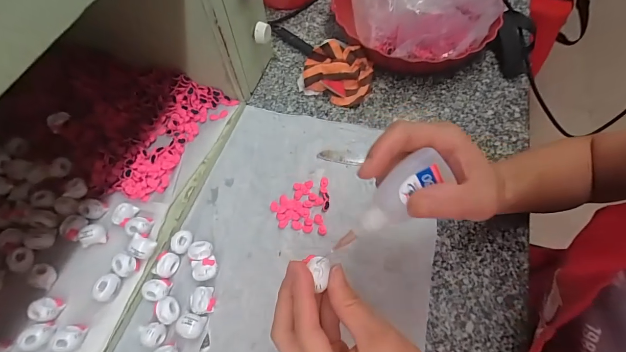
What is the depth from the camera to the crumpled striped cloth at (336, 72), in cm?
44.9
